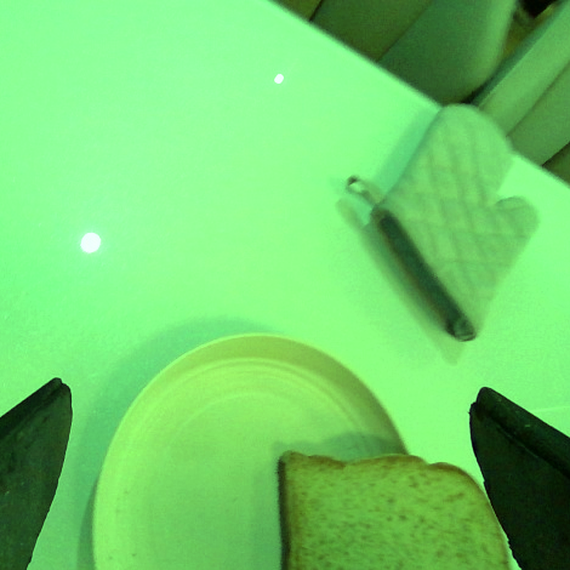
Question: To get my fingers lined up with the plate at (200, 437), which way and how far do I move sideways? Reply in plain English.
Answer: Around 23 mm to the left.

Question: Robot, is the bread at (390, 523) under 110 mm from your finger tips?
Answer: no

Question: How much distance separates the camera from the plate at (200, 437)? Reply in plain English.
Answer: 302 mm from the camera.

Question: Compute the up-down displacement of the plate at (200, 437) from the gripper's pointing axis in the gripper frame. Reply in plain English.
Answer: A correction of 157 mm down.

